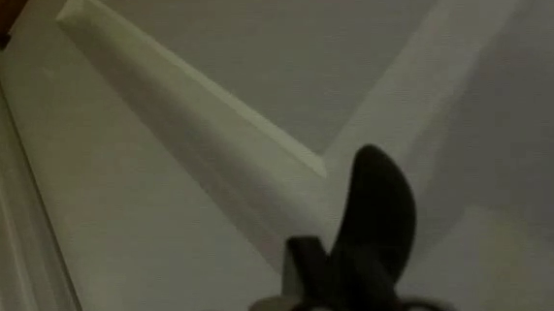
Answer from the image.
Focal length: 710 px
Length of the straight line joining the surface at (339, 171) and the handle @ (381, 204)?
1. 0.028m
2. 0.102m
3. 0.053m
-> 2
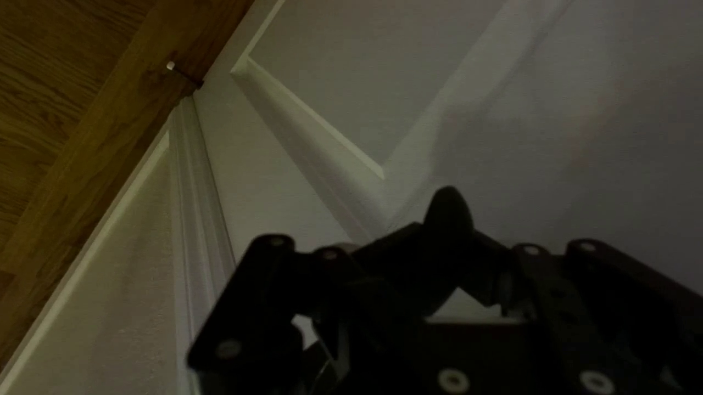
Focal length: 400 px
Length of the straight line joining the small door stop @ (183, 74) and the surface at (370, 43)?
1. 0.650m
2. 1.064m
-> 1
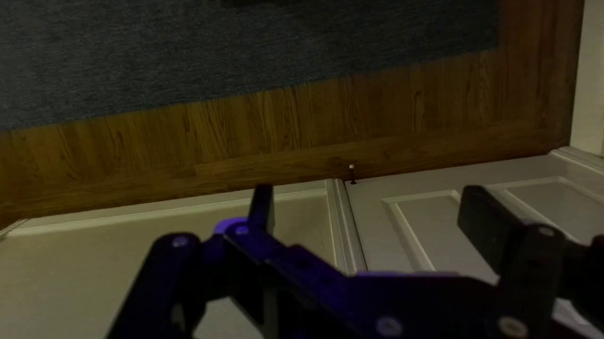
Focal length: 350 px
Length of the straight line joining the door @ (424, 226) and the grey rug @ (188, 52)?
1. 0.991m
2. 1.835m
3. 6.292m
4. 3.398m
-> 1
